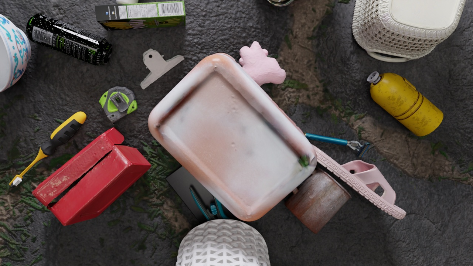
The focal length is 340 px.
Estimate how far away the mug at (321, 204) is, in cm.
68.9
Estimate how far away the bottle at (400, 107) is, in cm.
70.5
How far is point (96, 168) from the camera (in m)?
0.547
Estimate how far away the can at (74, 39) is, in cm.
61.0
